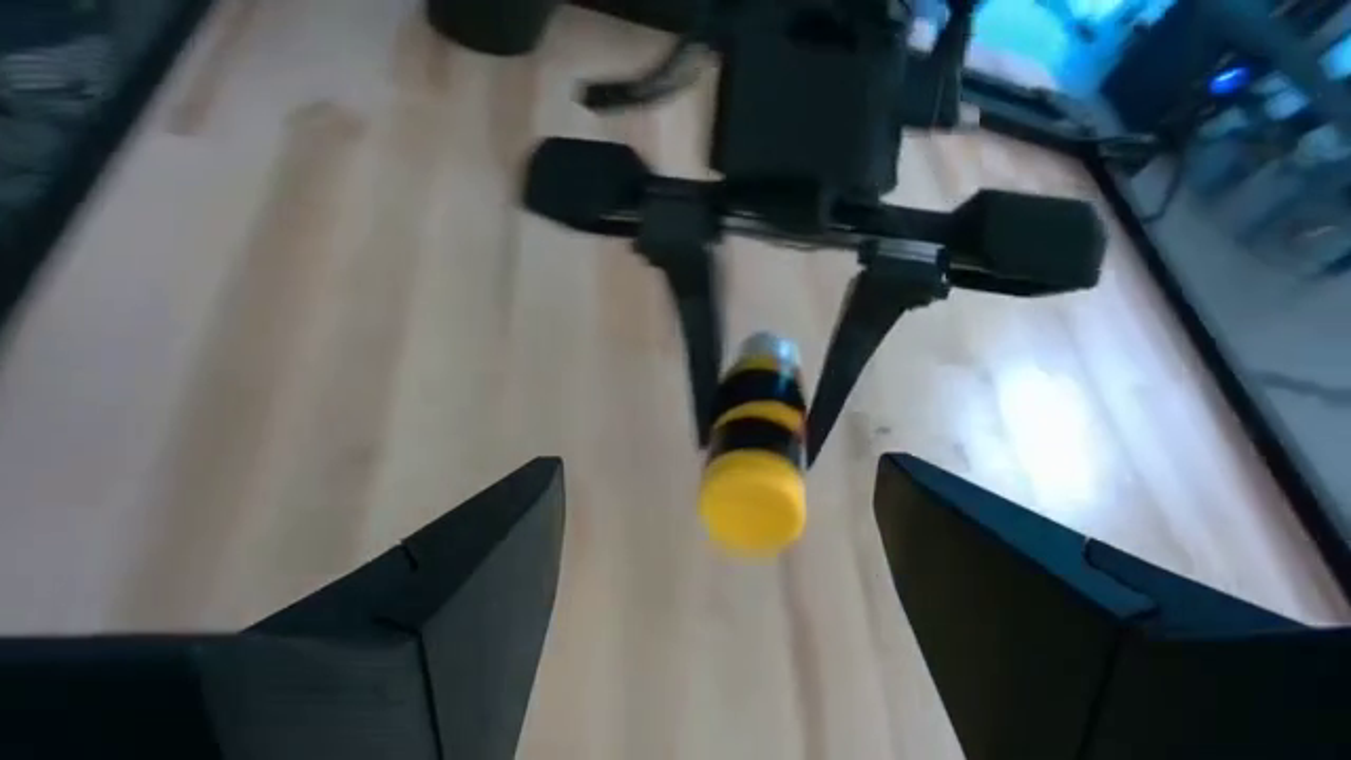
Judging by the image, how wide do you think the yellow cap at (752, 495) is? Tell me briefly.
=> Looks like 3.1 cm.
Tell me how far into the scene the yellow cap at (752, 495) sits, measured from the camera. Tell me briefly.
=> 20.7 cm from the camera.
